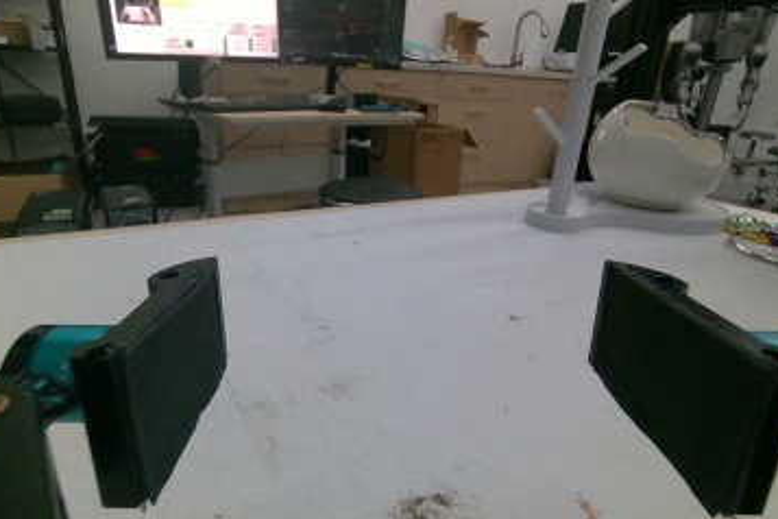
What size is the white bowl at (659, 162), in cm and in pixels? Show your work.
Actual size ≈ 12.8 cm
Opposite edges: (595, 130), (708, 191)
Apparent size = √((708 − 595)² + (191 − 130)²) = 128 px
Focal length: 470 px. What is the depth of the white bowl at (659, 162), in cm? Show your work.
Depth = focal length × actual size ÷ apparent size = 470 × 12.8 ÷ 128 = 47.0 cm
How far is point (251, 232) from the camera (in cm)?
43.8
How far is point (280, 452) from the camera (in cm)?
17.3
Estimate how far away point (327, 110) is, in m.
1.810
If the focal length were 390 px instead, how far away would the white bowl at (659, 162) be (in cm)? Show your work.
Depth = focal length × actual size ÷ apparent size = 390 × 12.8 ÷ 128 = 39.0 cm
